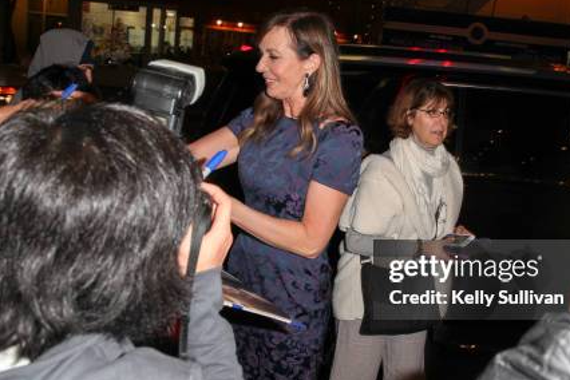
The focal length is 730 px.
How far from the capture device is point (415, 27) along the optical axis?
12592 millimetres

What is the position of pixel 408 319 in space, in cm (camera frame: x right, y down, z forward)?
(51, 53, 299)

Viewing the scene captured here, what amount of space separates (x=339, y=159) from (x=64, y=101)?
117cm

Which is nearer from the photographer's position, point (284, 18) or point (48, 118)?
point (48, 118)

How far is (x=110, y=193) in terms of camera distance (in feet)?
3.77

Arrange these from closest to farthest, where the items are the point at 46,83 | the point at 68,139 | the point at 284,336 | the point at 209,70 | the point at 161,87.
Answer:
the point at 68,139 < the point at 161,87 < the point at 284,336 < the point at 46,83 < the point at 209,70

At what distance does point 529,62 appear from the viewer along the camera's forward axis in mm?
4911

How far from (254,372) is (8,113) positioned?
4.39ft

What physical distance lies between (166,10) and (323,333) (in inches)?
971

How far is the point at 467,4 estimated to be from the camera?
75.3 feet

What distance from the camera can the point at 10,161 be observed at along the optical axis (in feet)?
3.85

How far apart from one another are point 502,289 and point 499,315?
0.24 metres

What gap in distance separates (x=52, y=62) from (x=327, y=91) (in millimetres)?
1922

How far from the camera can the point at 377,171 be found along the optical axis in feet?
9.86

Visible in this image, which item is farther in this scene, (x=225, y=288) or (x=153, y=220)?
(x=225, y=288)

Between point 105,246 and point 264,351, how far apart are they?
1635 millimetres

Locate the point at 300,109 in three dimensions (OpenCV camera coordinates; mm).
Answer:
(57, -302, 2716)

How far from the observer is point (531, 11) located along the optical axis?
76.6 feet

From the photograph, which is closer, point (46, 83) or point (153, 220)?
point (153, 220)

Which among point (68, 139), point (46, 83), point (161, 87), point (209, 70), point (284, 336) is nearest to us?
point (68, 139)

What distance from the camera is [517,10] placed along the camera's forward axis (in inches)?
923

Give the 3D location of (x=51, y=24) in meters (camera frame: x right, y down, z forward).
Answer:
(-8.82, -6.24, 27.74)

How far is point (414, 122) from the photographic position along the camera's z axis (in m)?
3.26
